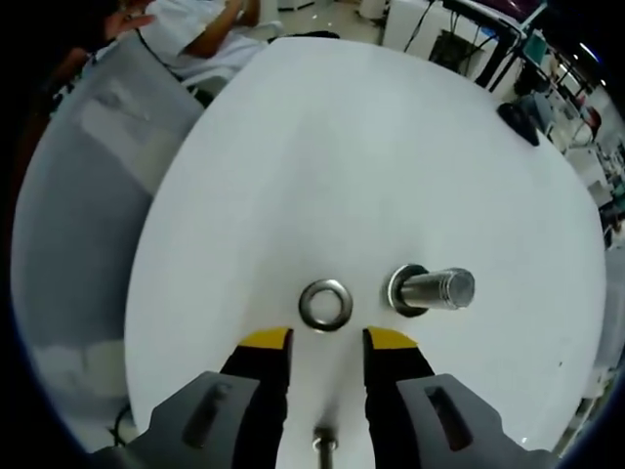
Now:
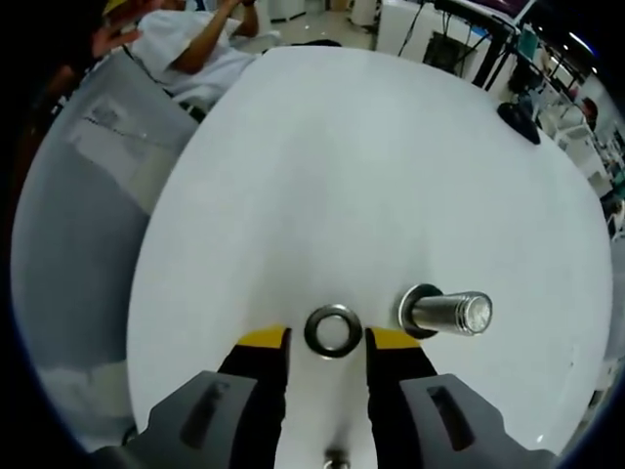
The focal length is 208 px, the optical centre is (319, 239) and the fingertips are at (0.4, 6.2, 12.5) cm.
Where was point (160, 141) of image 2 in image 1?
[166, 124]
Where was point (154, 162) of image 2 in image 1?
[159, 145]
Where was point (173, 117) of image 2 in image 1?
[181, 101]
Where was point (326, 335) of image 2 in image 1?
[319, 309]
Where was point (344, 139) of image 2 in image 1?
[345, 130]
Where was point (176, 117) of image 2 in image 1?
[184, 101]
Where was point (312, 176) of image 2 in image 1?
[312, 163]
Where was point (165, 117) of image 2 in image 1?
[173, 101]
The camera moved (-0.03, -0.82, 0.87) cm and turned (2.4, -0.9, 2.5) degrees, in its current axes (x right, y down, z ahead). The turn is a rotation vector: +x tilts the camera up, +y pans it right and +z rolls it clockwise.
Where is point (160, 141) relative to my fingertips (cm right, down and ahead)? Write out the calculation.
Same point in image 1: (166, 124)
Lens distortion: too large to triangulate
Depth by eye: about 15.8 cm
Right of the camera: about -17.4 cm
Down from the camera: about -10.7 cm
From the fingertips = (right, down, depth) - fingertips = (-17.4, -10.7, 15.8) - (0.4, 6.2, 12.5) = (-17.8, -16.9, 3.3) cm
Between the fingers? no
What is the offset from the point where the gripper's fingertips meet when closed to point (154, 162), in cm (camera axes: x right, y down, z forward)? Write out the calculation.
Same point in image 1: (159, 145)
Lens distortion: too large to triangulate
Depth by eye: about 16.1 cm
Right of the camera: about -17.9 cm
Down from the camera: about -8.3 cm
From the fingertips = (right, down, depth) - fingertips = (-17.9, -8.3, 16.1) - (0.4, 6.2, 12.5) = (-18.3, -14.5, 3.6) cm
Between the fingers? no
